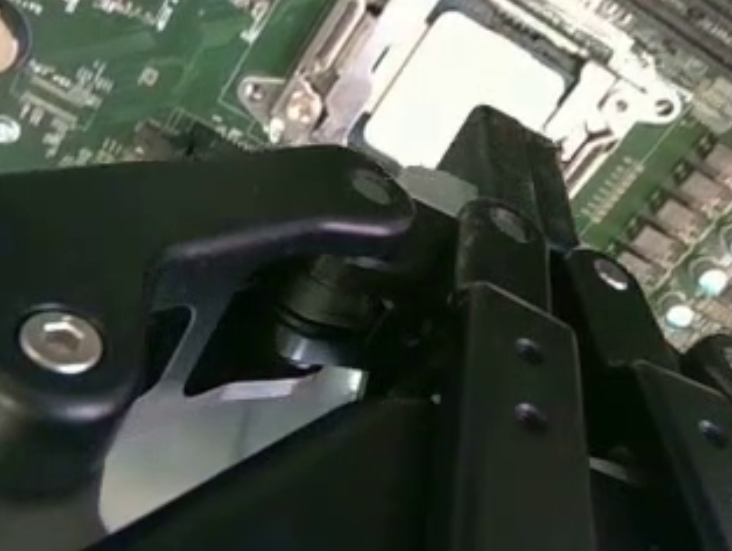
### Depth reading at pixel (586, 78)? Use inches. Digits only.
9.2

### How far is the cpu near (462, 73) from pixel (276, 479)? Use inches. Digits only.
6.9

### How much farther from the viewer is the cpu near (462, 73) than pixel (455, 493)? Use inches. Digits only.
6.4

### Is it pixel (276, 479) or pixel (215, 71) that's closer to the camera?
pixel (276, 479)

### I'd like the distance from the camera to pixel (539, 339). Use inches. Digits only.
3.7

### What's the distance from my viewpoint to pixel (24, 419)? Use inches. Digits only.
2.7

